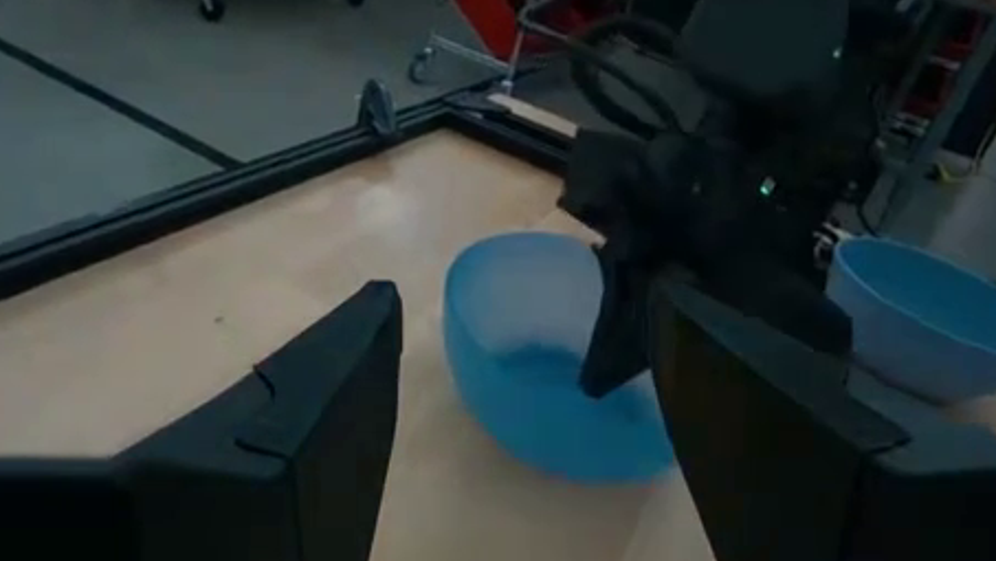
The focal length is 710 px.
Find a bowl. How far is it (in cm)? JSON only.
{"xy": [610, 425], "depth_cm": 33.2}
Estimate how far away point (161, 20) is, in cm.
321.0
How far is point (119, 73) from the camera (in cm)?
259.5
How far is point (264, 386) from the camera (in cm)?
7.0
